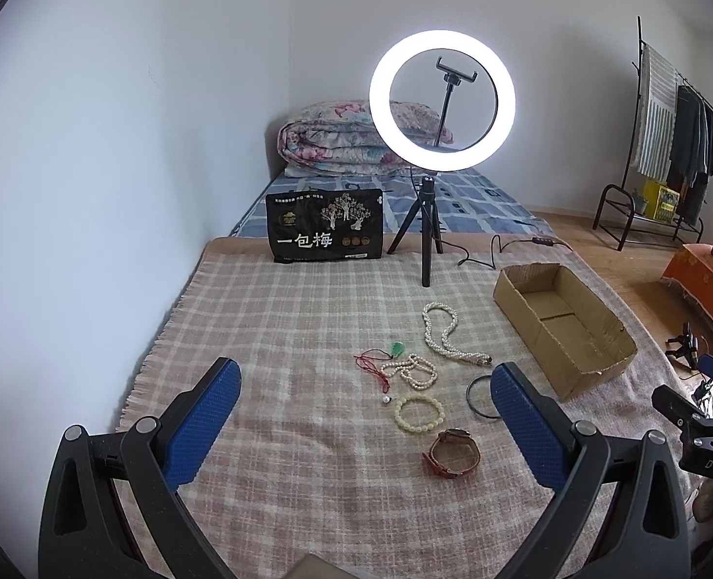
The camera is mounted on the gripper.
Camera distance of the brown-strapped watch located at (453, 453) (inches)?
Roughly 11.5 in.
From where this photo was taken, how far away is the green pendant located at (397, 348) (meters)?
0.428 m.
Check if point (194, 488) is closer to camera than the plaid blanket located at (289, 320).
Yes
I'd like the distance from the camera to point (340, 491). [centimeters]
I'd estimate 26.3 cm.
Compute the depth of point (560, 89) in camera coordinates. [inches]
Roughly 50.0 in.
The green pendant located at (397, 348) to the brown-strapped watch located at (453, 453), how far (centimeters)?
I get 17.6 cm.
